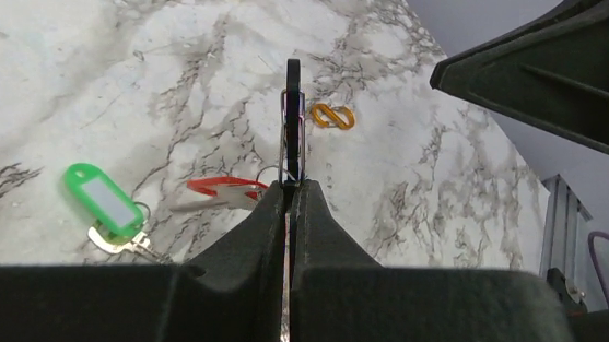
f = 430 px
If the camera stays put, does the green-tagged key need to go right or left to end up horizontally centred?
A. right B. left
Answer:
A
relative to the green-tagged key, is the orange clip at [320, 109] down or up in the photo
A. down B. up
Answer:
B
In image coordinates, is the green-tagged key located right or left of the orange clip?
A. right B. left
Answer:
B
